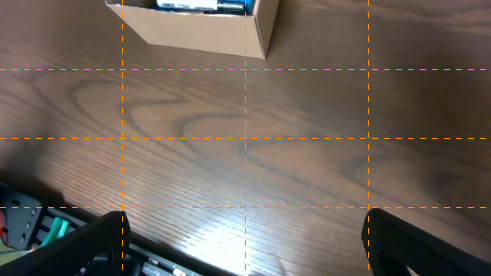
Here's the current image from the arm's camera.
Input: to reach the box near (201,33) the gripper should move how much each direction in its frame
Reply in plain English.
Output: To land the fingertips on the box near (201,33), translate the gripper 2.2 inches left, 2.4 inches up and 10.7 inches forward.
